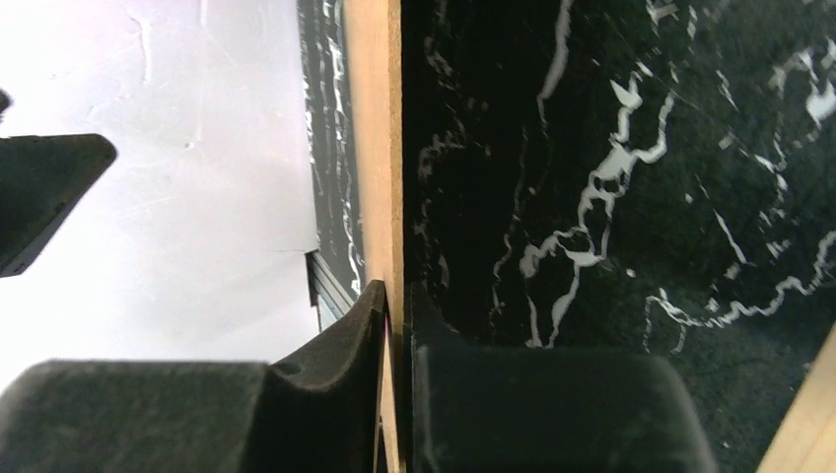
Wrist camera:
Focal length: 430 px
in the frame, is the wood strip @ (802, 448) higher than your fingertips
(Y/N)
N.

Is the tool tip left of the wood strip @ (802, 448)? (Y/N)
Y.

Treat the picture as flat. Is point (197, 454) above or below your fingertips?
Below.

